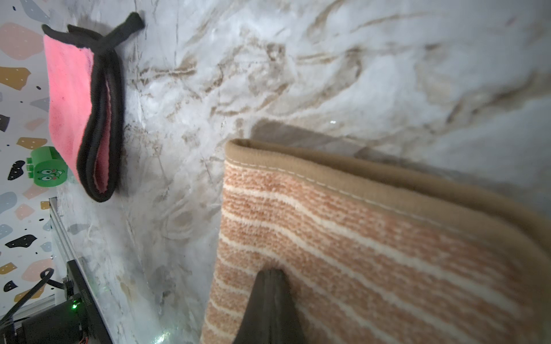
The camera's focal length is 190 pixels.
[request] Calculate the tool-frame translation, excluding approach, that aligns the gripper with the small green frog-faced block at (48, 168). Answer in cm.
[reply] 37.1 centimeters left and 5.2 centimeters down
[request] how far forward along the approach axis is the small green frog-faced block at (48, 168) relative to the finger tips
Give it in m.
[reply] 0.221 meters
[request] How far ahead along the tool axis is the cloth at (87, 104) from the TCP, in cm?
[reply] 12.9 centimeters
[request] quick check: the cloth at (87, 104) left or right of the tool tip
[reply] Left
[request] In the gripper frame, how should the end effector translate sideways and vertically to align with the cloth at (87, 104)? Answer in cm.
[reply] 18.0 centimeters left and 5.8 centimeters up
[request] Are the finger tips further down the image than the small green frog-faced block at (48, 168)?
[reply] Yes
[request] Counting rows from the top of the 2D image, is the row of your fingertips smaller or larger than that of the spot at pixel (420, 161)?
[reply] Larger
